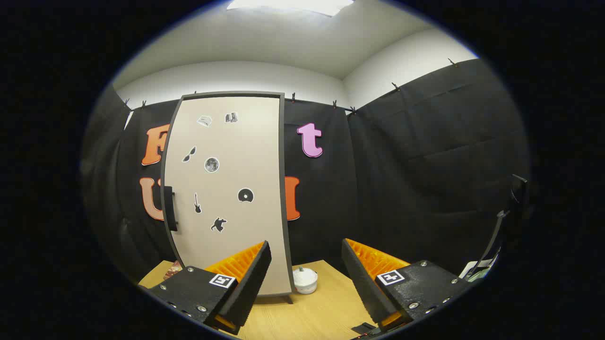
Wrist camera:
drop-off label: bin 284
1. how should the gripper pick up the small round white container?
Close the jaws slowly around its sides and keep it upright in case it's fragile or has something in it.
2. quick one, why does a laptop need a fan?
It moves hot air away from the processor and other parts so they don't overheat.
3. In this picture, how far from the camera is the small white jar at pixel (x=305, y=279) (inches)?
19.9
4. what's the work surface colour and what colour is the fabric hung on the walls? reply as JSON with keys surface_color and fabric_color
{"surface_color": "light yellow-brown", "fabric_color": "black"}
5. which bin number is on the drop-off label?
The drop-off label says bin 284.
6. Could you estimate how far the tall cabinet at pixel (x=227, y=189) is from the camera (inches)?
15.2
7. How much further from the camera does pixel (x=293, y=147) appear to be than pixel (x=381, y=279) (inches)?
37.3
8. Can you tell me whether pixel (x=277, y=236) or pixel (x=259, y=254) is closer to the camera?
pixel (x=259, y=254)
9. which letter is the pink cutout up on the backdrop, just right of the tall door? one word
t
